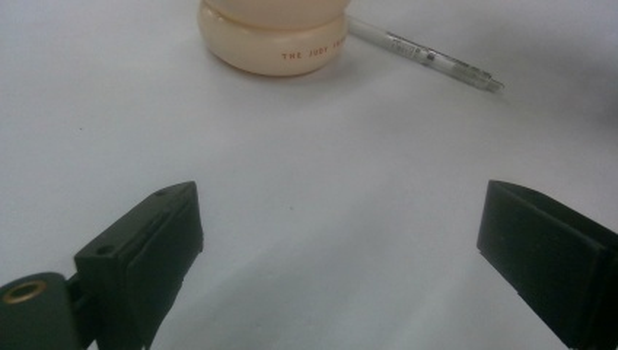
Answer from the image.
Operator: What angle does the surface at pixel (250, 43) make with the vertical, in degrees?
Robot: 15°
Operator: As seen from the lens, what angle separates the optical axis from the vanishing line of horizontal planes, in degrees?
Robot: 52°
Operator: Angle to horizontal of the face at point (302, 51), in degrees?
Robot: 74°
